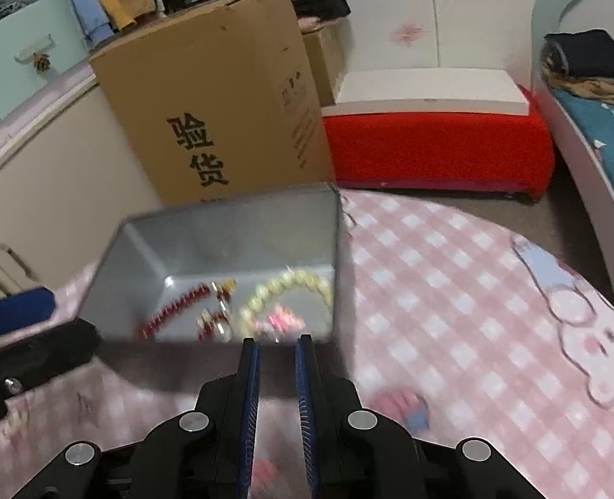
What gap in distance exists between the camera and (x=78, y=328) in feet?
0.36

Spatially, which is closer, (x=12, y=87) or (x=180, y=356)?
(x=180, y=356)

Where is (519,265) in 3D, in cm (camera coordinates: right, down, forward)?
(14.0, 0.9, 21.2)

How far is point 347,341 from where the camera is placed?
0.545 ft

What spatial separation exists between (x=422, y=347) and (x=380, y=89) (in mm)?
1148

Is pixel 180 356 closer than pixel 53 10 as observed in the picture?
Yes

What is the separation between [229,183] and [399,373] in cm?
83.3

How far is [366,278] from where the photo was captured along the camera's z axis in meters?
0.23

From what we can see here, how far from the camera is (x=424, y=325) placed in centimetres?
20.2

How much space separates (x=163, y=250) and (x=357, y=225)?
0.462 ft

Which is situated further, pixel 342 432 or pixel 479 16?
pixel 479 16

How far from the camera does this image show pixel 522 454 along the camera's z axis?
0.14 metres

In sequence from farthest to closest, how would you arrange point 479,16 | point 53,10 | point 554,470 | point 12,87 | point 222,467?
point 479,16 → point 53,10 → point 12,87 → point 554,470 → point 222,467

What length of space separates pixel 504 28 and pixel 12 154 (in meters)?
1.56

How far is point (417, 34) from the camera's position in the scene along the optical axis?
45.53 inches

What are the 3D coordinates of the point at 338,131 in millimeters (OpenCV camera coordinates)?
(107, -382, 1151)

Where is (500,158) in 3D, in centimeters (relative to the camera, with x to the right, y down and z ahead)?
(64.3, -30.1, 107.2)

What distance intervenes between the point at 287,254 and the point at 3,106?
2.849 feet

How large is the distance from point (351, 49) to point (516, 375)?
1.38 metres

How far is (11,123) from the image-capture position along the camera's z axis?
2.114ft

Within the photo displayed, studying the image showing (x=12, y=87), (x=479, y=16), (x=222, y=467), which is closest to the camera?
(x=222, y=467)

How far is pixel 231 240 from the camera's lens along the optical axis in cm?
23.2

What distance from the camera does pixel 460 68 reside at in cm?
120.4
